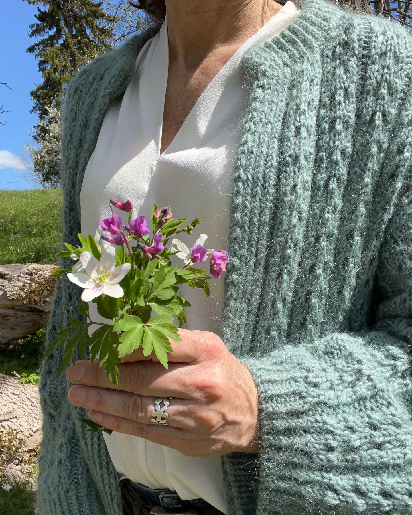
Of the two, the bouquet of wildflowers and the white blouse, the farther is the white blouse.
Point x=217, y=350 lies at roughly 50.6 centimetres from the camera.
Point x=98, y=377 lies at roughly 49.7 centimetres from the camera.
